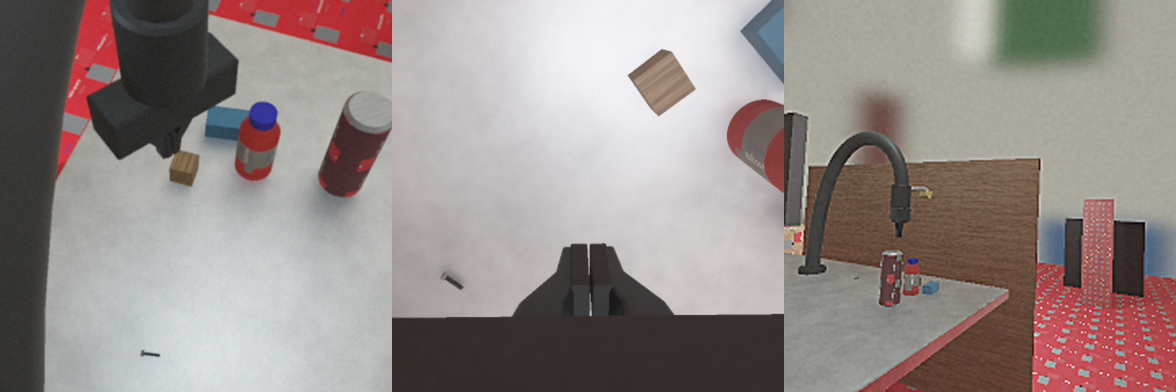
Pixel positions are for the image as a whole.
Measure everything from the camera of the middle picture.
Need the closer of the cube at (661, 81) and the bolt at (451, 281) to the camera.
Of the cube at (661, 81) and the bolt at (451, 281), nearest the camera position is the cube.

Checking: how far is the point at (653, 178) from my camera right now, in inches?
The point at (653, 178) sits 12.1 inches from the camera.

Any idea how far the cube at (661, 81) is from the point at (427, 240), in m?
The estimated distance from the point at (427, 240) to the cube at (661, 81) is 0.208 meters.

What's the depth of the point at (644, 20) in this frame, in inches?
Seen from the camera, the point at (644, 20) lies at a depth of 10.4 inches.

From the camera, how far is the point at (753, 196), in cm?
The camera sees the point at (753, 196) at a depth of 31.8 centimeters.

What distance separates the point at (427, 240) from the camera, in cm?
The depth of the point at (427, 240) is 31.8 centimeters.

